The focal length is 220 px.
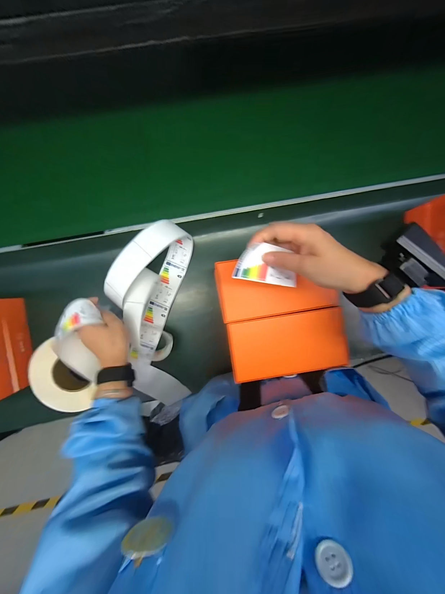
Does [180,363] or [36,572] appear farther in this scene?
[180,363]

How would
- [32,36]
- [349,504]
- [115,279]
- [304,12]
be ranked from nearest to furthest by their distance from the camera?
1. [349,504]
2. [115,279]
3. [32,36]
4. [304,12]

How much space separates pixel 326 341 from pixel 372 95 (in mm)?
864

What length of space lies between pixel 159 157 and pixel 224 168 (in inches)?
10.92

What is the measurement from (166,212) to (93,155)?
0.324 meters

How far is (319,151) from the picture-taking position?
0.857 metres

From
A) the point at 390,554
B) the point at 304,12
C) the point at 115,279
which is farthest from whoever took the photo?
the point at 304,12

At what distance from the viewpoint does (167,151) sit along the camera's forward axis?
92.6 centimetres

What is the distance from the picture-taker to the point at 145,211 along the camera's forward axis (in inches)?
38.39

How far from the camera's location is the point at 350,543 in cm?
14.1

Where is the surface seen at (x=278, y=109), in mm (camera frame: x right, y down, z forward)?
(221, -744, 879)

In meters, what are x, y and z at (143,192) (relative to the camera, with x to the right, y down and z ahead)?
(-0.336, -0.443, 0.944)

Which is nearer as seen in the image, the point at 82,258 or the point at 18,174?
the point at 82,258

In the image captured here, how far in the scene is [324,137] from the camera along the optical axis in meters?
0.835

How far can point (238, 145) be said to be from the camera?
95.0 cm

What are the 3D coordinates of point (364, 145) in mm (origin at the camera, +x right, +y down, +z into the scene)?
(483, -516, 754)

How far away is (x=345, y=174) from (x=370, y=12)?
0.419m

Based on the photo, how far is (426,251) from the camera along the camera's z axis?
0.215 m

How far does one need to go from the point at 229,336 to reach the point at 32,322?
551 millimetres

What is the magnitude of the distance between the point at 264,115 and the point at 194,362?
99.3 centimetres

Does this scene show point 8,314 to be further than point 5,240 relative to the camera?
No

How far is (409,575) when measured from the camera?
12.2cm

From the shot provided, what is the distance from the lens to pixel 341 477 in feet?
0.539
